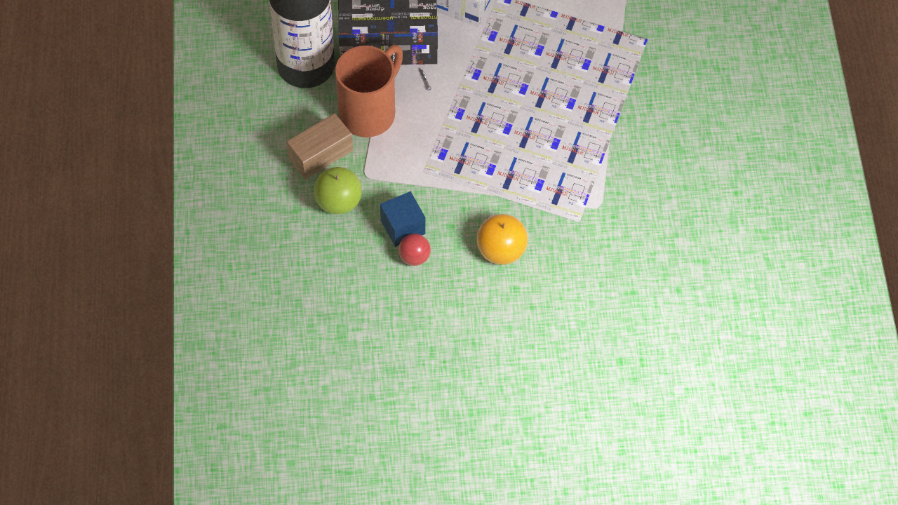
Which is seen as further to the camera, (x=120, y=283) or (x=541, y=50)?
(x=120, y=283)

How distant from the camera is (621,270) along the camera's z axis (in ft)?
7.431

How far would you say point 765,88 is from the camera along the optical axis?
7.863 feet

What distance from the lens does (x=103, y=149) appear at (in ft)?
10.293

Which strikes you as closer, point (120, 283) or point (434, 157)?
point (434, 157)

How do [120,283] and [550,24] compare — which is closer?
[550,24]

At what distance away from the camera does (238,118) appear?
2361 mm

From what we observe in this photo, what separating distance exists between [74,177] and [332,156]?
3.061ft

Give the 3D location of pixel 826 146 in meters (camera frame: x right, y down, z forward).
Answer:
(0.487, -0.136, 2.355)

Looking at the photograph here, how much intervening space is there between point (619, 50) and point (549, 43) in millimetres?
92

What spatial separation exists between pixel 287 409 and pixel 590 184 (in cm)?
48.6

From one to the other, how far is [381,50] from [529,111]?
0.217 metres

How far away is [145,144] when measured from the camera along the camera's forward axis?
123.73 inches

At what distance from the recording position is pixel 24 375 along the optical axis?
293.4cm

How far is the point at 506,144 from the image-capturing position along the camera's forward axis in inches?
92.37

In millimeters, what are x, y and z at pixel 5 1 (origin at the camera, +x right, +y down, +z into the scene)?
(-798, -451, 3280)

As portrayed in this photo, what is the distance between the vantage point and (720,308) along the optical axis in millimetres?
2242
